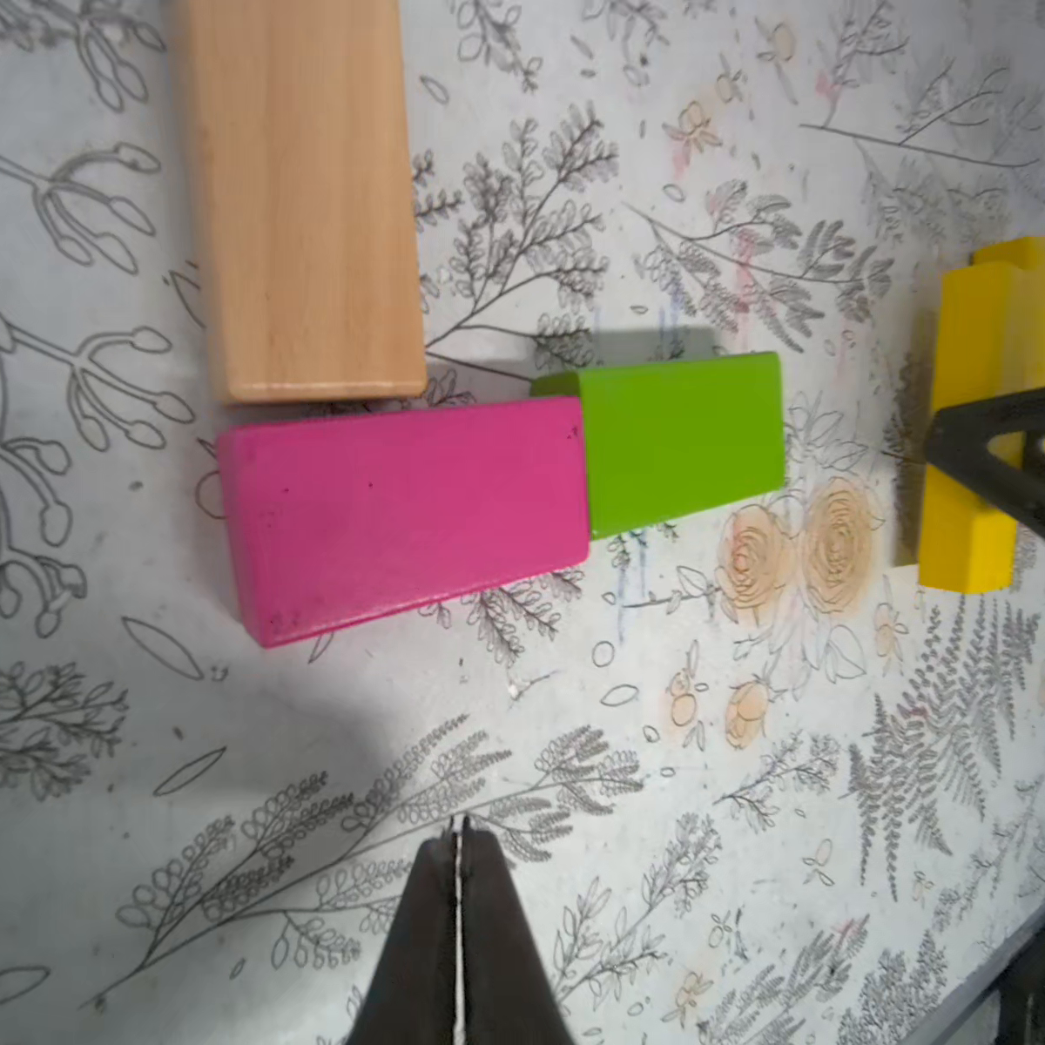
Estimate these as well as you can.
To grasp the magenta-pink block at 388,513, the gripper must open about 2.7cm.
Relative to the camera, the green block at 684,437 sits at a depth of 11.9cm.
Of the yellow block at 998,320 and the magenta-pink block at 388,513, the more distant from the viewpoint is the yellow block.
